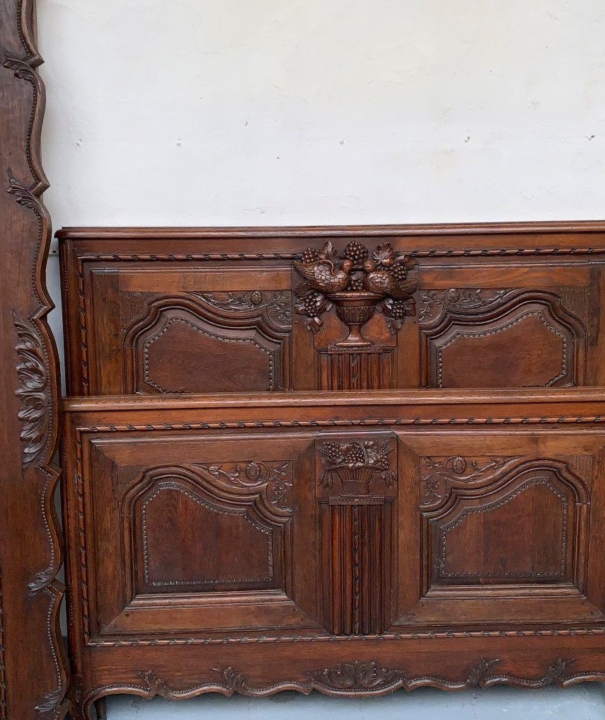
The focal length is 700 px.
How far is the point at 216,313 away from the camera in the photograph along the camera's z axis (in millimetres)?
2007

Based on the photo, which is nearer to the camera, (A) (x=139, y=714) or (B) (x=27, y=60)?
(B) (x=27, y=60)

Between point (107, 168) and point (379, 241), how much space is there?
81cm

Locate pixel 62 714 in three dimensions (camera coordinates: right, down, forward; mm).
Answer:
(-631, 932, 1815)

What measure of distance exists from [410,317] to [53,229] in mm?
1063

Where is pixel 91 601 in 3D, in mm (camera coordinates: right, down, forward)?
(-587, 672, 1928)

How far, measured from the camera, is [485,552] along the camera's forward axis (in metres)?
1.97

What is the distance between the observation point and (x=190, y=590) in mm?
1972

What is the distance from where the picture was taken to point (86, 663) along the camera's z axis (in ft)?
6.35

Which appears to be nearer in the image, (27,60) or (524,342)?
(27,60)

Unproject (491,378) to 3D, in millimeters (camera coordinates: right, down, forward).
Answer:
(557, 54, 2049)

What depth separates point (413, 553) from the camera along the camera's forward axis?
1.95m

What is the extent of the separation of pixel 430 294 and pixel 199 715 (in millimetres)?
1418

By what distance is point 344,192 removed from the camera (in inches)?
81.0

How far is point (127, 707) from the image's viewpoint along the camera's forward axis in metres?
2.09

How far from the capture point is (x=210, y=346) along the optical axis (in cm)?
203

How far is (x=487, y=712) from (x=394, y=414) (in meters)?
0.95

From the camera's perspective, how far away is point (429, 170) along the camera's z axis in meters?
2.05

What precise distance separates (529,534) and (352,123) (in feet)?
4.22

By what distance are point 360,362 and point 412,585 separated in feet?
2.14
